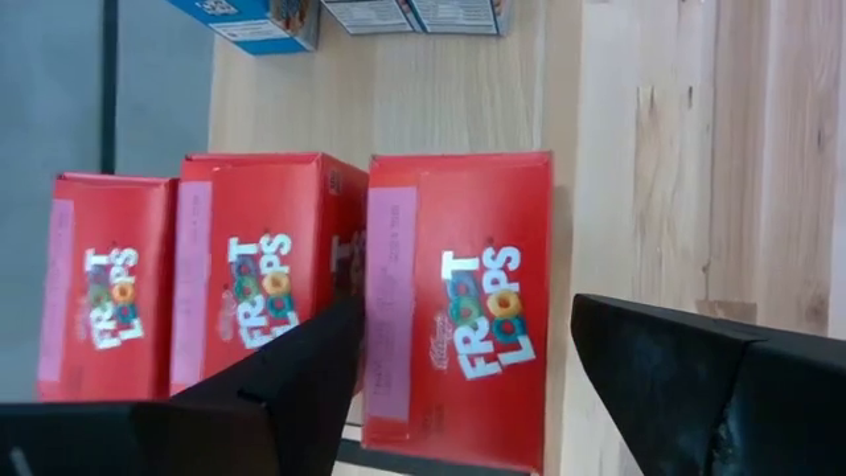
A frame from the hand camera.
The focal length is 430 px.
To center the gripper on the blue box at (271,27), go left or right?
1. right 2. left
2
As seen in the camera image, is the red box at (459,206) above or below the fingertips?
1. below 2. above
2
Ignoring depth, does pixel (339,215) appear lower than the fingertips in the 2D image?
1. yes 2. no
2
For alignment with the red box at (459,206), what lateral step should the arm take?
3 mm left
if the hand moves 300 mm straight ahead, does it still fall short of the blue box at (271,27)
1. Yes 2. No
2
